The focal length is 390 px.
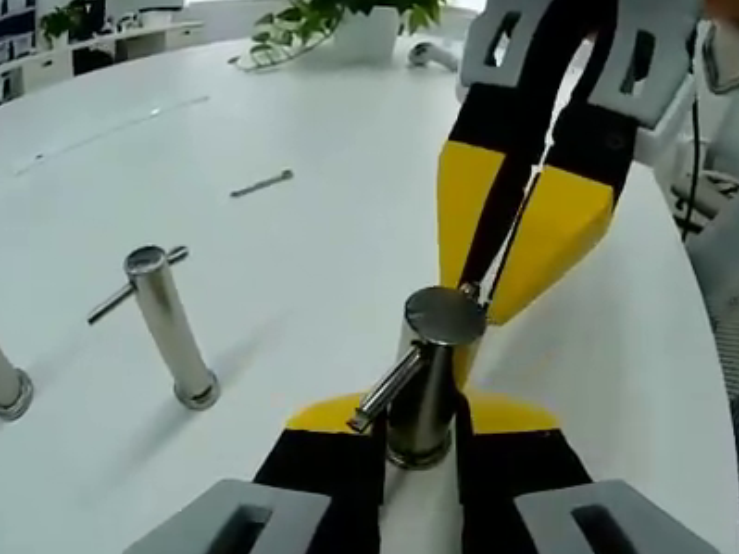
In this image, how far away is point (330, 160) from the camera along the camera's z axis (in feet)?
1.016

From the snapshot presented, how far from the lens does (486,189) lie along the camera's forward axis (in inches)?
3.95

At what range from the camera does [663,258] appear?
225 mm

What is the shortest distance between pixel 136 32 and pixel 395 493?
139.59 inches

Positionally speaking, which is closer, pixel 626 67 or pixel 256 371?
pixel 626 67

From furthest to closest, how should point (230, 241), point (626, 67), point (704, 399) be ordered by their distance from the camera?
point (230, 241), point (704, 399), point (626, 67)

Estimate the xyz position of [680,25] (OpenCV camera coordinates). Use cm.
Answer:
(9.2, -7.2, 7.1)

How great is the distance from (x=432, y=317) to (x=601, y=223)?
49 mm

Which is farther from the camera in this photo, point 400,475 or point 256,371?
point 256,371

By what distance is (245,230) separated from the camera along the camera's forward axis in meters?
0.223

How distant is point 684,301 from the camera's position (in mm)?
188

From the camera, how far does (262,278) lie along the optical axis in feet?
0.627

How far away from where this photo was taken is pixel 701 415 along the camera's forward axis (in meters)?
0.125

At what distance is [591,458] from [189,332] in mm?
148

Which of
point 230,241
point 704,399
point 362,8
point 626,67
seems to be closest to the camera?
point 626,67

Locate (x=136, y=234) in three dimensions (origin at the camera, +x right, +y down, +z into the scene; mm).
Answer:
(-145, -21, 210)

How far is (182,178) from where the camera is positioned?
270 millimetres

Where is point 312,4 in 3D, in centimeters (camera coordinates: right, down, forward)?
(-12.7, -51.7, 62.1)

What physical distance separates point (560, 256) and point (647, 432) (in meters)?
0.103

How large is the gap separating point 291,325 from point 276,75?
56.1cm

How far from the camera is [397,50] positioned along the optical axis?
94.7cm

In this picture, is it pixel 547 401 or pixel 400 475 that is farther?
pixel 547 401

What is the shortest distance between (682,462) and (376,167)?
28.3 cm
